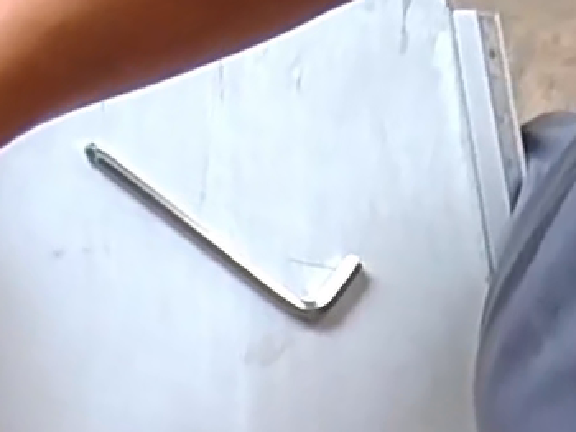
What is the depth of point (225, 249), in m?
0.515
